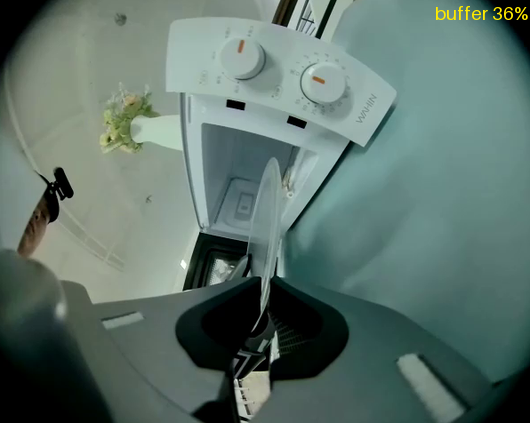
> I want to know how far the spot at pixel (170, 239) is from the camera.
Approximately 115.1 inches.
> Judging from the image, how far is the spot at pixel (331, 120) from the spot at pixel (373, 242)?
Approximately 5.1 inches.
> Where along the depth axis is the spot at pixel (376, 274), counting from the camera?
Approximately 3.7 inches.
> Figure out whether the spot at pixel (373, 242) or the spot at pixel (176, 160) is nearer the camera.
The spot at pixel (373, 242).
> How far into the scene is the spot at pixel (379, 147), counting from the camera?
Approximately 4.6 inches.
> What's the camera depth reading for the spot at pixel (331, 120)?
Approximately 4.5 inches.
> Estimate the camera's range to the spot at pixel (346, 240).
Approximately 5.9 inches.
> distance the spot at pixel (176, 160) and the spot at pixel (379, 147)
Approximately 179.5 inches.
